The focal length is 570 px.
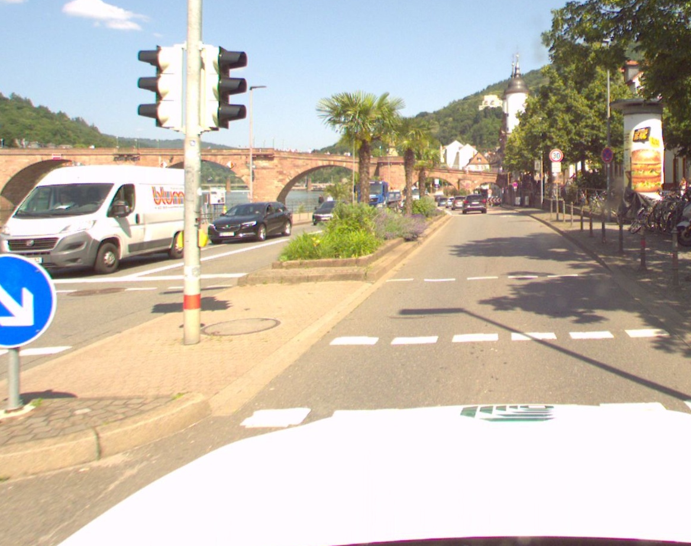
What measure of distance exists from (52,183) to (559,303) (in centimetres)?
1208

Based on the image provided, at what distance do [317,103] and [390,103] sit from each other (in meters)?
1.89

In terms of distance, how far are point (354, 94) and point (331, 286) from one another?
7262 mm

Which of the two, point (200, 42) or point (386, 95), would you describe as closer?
point (200, 42)

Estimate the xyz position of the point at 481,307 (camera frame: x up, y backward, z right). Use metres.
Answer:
(-0.46, -7.29, 1.75)

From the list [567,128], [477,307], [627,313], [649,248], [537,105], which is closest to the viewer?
[627,313]

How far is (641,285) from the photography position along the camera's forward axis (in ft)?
26.7

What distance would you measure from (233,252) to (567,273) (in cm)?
1028

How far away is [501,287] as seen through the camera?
8677 millimetres

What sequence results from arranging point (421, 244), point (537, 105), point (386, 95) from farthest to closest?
point (537, 105) > point (421, 244) > point (386, 95)

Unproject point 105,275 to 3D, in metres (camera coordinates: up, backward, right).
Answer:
(0.06, -14.07, -4.82)

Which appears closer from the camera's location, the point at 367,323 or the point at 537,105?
the point at 367,323

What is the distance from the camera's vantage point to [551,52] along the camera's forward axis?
33.9 ft

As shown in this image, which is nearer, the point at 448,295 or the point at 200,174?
the point at 200,174

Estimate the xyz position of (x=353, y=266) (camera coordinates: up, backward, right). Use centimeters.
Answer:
(12, -1109, 22)

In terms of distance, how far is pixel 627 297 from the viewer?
7.28 metres

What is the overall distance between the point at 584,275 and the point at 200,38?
671 centimetres

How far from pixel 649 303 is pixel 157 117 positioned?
6.05 meters

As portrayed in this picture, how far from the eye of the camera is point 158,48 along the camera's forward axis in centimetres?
648

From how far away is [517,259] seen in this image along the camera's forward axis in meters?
11.8

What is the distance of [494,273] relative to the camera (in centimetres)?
1020

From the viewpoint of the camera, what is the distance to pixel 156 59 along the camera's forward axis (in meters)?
6.30

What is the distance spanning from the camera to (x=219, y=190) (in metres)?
37.5
